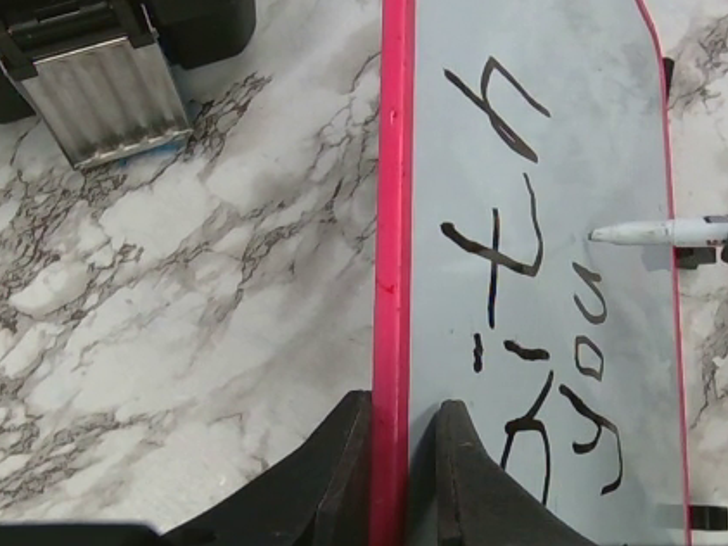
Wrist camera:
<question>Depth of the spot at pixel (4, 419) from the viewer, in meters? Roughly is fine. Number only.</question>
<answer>0.34</answer>
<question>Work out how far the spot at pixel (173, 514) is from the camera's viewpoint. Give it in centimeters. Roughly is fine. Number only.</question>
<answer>34</answer>
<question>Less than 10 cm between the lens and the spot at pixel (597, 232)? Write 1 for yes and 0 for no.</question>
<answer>0</answer>
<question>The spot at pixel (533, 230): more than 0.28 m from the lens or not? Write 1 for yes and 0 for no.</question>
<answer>0</answer>
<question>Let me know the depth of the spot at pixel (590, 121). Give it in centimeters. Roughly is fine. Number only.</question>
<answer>26</answer>
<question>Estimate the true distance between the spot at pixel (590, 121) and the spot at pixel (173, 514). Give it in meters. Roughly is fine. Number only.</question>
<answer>0.27</answer>
